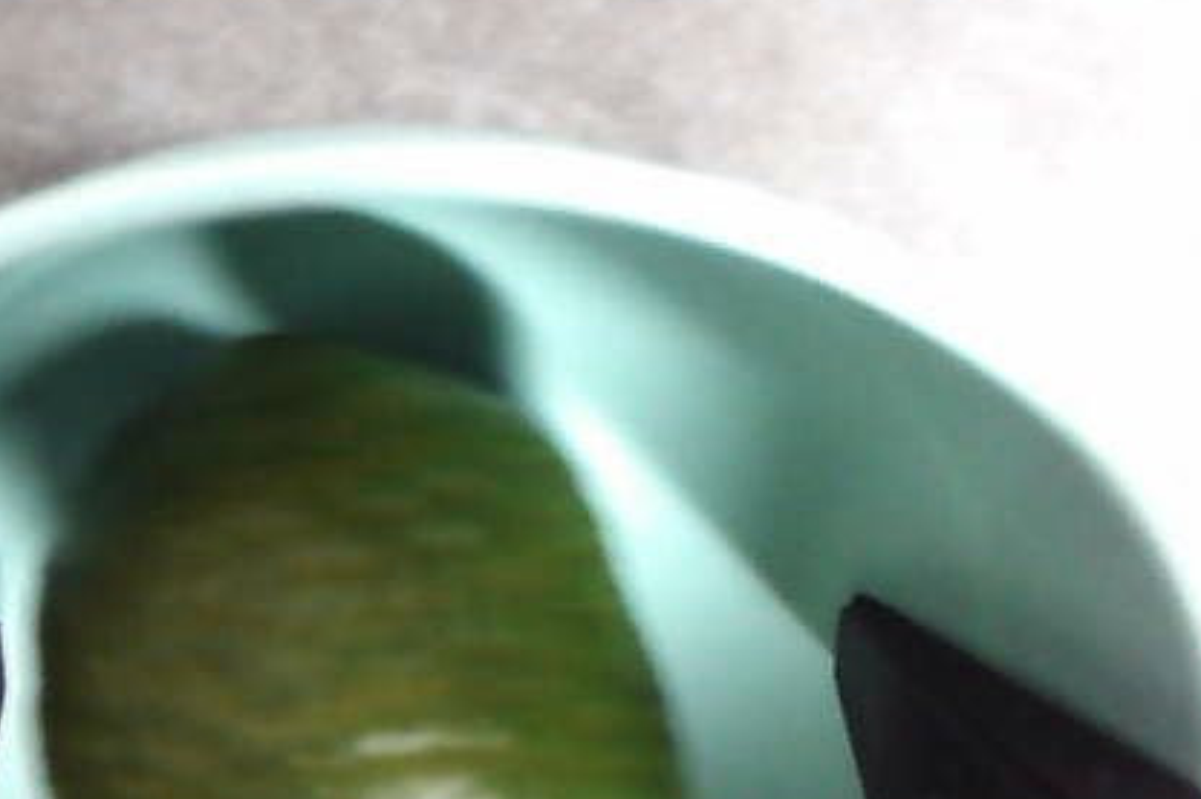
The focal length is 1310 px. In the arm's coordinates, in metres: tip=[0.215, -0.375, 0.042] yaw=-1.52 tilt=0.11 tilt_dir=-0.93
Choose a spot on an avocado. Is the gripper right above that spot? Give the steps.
Avocado: at (362, 719)
Spot straight below the gripper: (435, 641)
Offset right in the image ≈ -0.009 m
Offset up in the image ≈ 0.009 m (measured parallel to the ground, though from here the point appears below the landing spot)
Image right, in the arm's axes = (cos(yaw), sin(yaw)) = (cos(-1.52), sin(-1.52)) = (0.051, -0.999)
Image up, in the arm's axes = (-sin(yaw), cos(yaw)) = (0.999, 0.051)
Move = offset right × image right + offset up × image up = -0.009 × (0.051, -0.999) + 0.009 × (0.999, 0.051) = (0.009, 0.009) m
New position = tip + move = (0.215, -0.375) + (0.009, 0.009) = (0.224, -0.366) m
Distance to move = √(0.009² + 0.009²) = 0.013 m
Lined up (within 0.02 m)? 0.013 < 0.02, so yes
